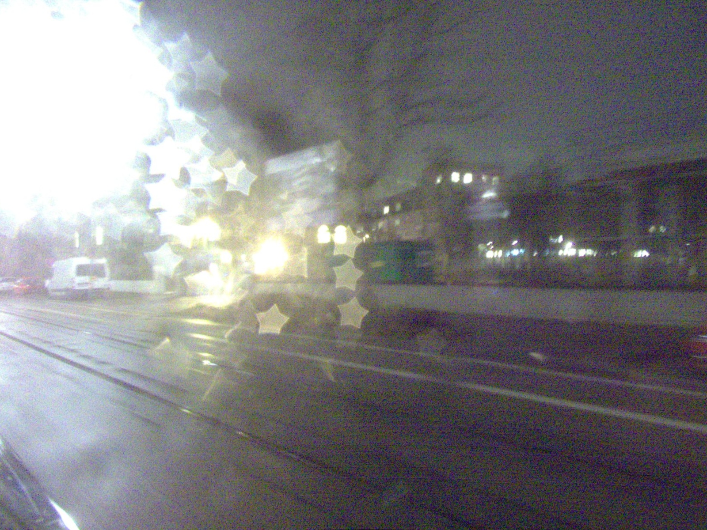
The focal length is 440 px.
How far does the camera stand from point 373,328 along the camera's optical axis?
417 inches

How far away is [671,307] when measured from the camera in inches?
401

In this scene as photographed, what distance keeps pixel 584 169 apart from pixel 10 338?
18773mm

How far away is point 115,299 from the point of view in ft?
93.8

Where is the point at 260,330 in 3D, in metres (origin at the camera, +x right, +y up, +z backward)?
(-2.69, -1.84, -12.86)

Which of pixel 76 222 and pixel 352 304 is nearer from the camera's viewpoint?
pixel 352 304

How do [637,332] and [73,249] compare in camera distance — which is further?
[73,249]

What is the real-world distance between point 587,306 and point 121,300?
25990 millimetres

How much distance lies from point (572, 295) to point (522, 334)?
10.2 ft

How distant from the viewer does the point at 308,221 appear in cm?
2001

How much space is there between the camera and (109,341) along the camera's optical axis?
10234 mm

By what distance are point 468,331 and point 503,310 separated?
14.4 ft

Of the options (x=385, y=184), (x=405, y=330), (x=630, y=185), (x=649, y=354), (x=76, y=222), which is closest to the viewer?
(x=649, y=354)

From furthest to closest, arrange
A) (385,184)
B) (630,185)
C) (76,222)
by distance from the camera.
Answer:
(76,222) > (630,185) > (385,184)

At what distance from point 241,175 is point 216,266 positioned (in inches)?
620

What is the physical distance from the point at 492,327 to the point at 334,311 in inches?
168

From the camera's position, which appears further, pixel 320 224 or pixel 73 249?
pixel 73 249

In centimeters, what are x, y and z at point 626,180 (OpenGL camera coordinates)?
(980, 295, -1545)

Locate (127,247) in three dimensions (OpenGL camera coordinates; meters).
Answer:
(-24.42, 1.85, -48.58)

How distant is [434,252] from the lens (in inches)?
833

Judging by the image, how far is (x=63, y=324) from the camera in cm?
1453

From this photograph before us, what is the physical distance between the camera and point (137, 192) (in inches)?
2872

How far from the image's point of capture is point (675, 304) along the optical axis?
10140 millimetres
